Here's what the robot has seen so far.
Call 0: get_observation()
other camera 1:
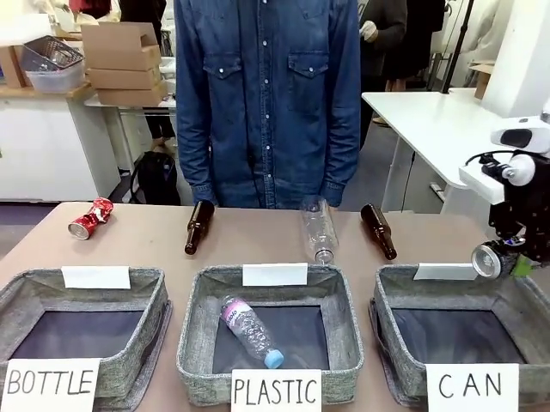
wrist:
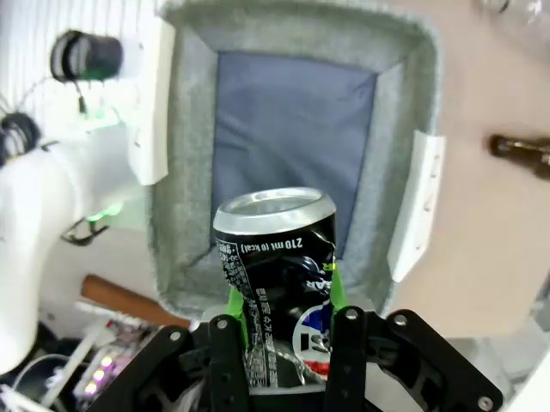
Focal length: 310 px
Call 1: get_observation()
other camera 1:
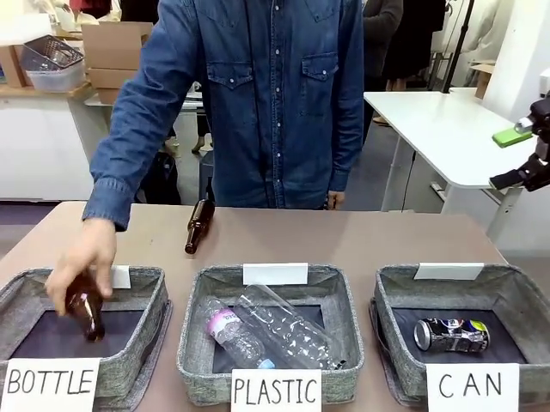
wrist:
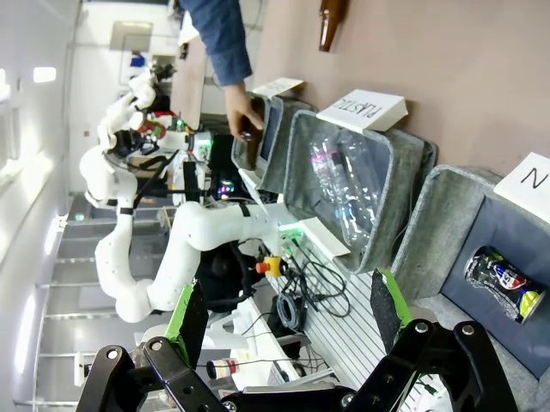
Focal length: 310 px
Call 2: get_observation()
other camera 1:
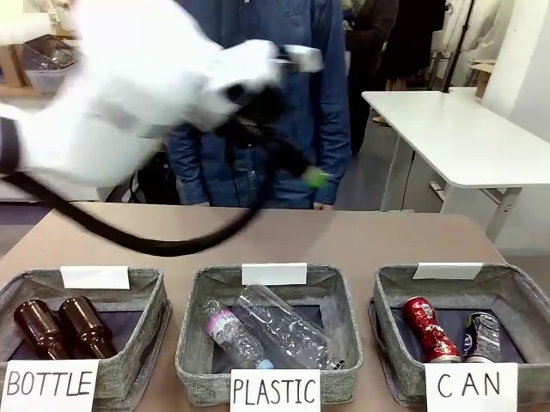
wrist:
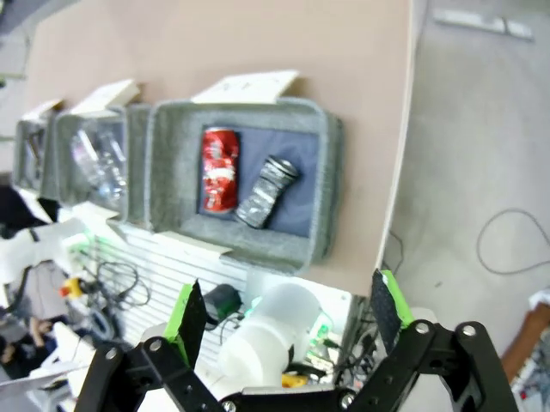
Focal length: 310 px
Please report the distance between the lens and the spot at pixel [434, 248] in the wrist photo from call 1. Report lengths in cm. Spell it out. Thirty-four centimetres
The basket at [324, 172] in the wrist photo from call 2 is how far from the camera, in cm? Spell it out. Thirty-four centimetres
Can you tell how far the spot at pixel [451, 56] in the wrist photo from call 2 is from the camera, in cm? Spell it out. Ninety-seven centimetres
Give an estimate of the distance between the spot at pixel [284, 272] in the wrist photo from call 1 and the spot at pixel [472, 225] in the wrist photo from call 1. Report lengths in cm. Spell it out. Seventy-eight centimetres
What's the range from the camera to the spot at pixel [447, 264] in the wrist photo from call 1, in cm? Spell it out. Thirty-four centimetres
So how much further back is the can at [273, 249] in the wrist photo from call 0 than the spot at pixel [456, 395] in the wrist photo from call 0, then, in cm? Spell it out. Five centimetres
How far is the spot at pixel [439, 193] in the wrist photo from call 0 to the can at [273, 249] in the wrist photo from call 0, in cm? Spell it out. Twenty-six centimetres
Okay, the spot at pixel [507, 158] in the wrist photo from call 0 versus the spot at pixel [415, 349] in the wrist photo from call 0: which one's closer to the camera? The spot at pixel [415, 349] in the wrist photo from call 0
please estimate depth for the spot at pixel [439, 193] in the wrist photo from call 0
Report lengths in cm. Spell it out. Thirty centimetres
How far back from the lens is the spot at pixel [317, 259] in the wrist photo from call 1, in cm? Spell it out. Eighty-seven centimetres
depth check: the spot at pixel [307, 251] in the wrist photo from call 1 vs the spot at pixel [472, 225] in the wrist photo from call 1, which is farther The spot at pixel [307, 251] in the wrist photo from call 1
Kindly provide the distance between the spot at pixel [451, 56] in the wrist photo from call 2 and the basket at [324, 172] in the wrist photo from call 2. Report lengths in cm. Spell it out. One hundred seven centimetres
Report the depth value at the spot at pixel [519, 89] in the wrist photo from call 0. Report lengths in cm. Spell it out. Twenty-four centimetres
